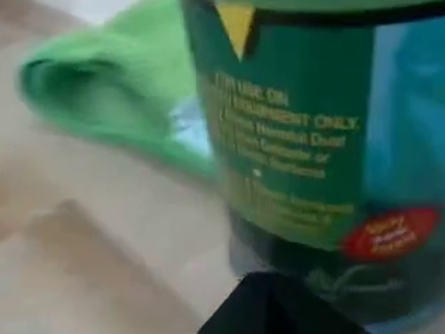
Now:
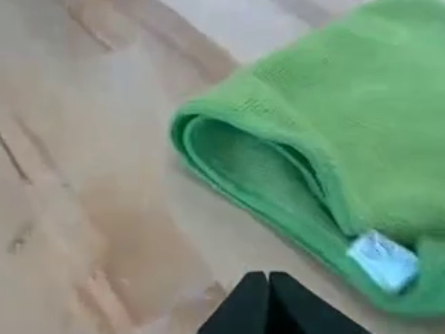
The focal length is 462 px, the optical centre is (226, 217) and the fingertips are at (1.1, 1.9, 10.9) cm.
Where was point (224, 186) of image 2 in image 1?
[77, 125]
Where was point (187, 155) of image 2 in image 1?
[39, 107]
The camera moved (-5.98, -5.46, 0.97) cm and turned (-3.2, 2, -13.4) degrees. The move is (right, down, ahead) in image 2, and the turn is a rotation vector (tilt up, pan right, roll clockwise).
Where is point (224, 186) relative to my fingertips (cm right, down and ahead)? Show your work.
In image 1: (77, 125)
Lens distortion: small
Corrected for the turn = (77, 125) rotated by (3.2, -2, 13.4) degrees = (86, 62)
Shift in x = 86 − 224 = -138 px
Pixels from centre = 86 − 226 = -140 px
Depth = (focal length × move right − pixels from centre × move ahead) / shift = (462 × (-5.98) − (-140) × 0.97) / (-138) = (-2762.76 − (-135.8)) / (-138) = -2626.96 / (-138) = 19.0 cm
Right of the camera = (x − centre x) × depth / focal length = (224 − 226) × 19.0 / 462 = -0.1 cm
Down from the camera = (y − centre y) × depth / focal length = (186 − 217) × 19.0 / 462 = -1.3 cm
Offset = (right, down, depth) − fingertips = (-0.1, -1.3, 19.0) − (1.1, 1.9, 10.9) = (-1.2, -3.2, 8.1) cm
Between the fingers? no
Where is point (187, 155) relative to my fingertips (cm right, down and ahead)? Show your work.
In image 1: (39, 107)
Lens distortion: small
Corrected for the turn = (39, 107) rotated by (3.2, -2, 13.4) degrees = (51, 34)
Shift in x = 51 − 187 = -136 px
Pixels from centre = 51 − 226 = -175 px
Depth = (focal length × move right − pixels from centre × move ahead) / shift = (462 × (-5.98) − (-175) × 0.97) / (-136) = (-2762.76 − (-169.75)) / (-136) = -2593.01 / (-136) = 19.1 cm
Right of the camera = (x − centre x) × depth / focal length = (187 − 226) × 19.1 / 462 = -1.6 cm
Down from the camera = (y − centre y) × depth / focal length = (155 − 217) × 19.1 / 462 = -2.6 cm
Offset = (right, down, depth) − fingertips = (-1.6, -2.6, 19.1) − (1.1, 1.9, 10.9) = (-2.7, -4.5, 8.2) cm
Between the fingers? no
